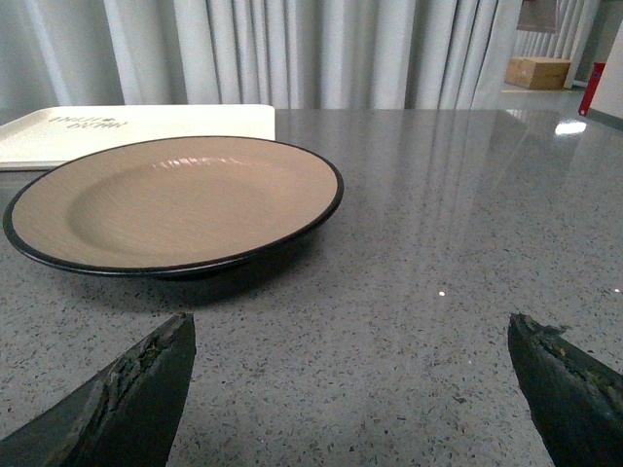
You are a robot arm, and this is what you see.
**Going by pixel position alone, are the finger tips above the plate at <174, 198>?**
No.

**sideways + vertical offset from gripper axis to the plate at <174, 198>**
Go 12.2 cm left and 6.3 cm down.

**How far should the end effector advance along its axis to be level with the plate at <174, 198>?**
Close to 21.7 cm.

